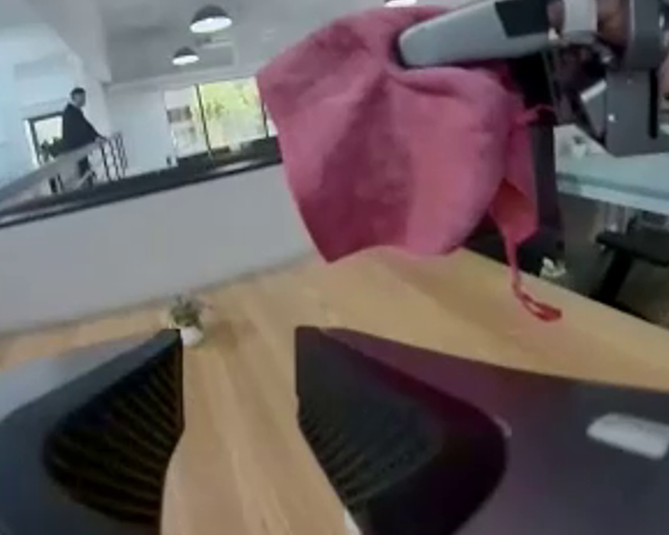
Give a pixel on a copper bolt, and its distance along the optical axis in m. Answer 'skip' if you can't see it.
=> skip
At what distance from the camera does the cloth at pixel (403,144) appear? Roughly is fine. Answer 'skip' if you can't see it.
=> About 0.18 metres
